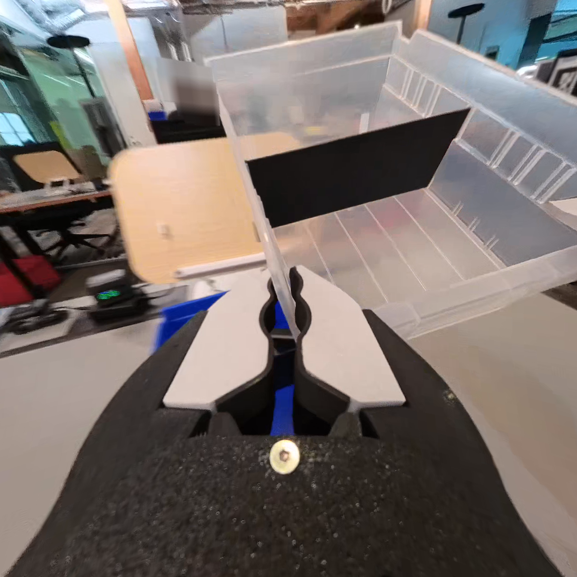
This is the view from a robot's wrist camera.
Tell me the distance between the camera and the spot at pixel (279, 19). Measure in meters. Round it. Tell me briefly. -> Looks like 4.80 m.
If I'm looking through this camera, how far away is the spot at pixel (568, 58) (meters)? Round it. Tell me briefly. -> 1.07 m, roughly.
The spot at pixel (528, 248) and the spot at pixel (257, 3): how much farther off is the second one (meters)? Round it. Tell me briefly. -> Roughly 4.02 m.
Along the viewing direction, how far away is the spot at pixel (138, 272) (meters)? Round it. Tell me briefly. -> Roughly 0.42 m.
